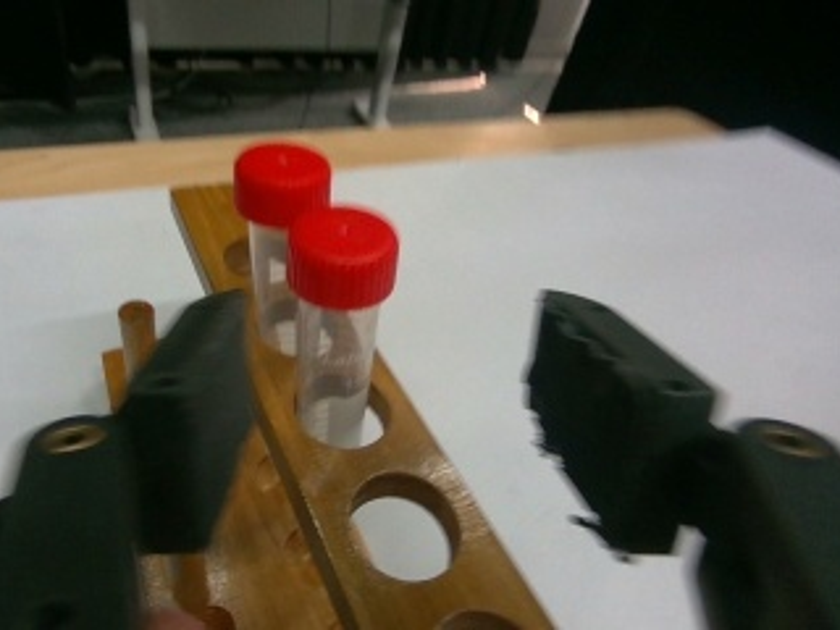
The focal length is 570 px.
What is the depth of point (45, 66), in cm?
141.1
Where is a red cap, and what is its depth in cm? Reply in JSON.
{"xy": [345, 245], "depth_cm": 10.3}
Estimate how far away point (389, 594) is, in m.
0.104
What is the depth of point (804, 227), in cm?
44.0
